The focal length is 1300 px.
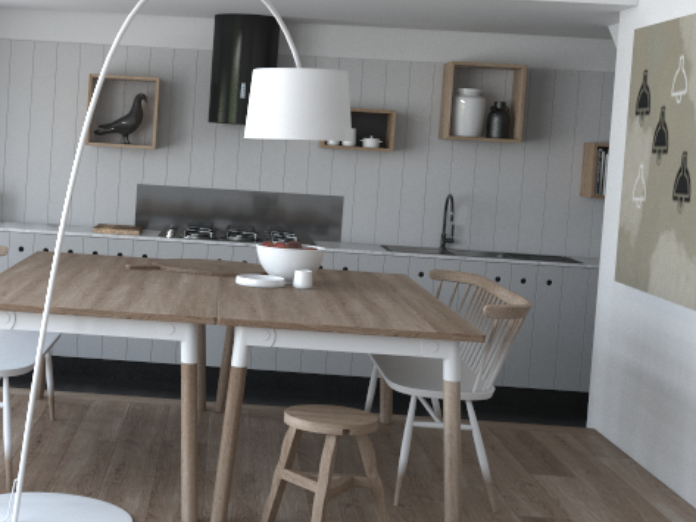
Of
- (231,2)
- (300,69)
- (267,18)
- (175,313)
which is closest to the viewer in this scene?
(175,313)

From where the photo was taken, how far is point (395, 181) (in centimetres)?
855

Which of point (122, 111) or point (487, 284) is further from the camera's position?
point (122, 111)

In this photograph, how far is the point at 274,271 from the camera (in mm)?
5772

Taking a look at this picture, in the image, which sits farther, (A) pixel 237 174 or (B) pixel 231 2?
(A) pixel 237 174

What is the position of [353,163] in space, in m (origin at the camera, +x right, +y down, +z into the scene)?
(0.03, -0.63, 8.52)

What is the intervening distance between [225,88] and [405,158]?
4.26 ft

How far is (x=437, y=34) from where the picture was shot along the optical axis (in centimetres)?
849

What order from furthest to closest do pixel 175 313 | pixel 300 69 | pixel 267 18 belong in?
pixel 267 18 → pixel 300 69 → pixel 175 313

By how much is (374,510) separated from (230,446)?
0.72m

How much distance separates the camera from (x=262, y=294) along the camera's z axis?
5346 mm

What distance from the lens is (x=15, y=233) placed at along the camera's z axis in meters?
7.79

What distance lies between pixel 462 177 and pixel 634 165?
2279 mm

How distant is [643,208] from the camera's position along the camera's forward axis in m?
6.23

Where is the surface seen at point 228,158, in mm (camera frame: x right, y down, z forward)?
(-773, -670, 8430)

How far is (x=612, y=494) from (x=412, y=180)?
332 centimetres

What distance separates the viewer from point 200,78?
8.37 metres

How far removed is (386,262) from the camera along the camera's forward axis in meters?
8.01

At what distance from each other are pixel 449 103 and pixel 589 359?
5.80 feet

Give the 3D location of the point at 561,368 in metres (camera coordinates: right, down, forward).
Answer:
(1.27, 0.64, 8.17)

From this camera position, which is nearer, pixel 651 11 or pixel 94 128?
pixel 651 11

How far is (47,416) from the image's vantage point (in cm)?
612

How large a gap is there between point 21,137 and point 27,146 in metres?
0.07
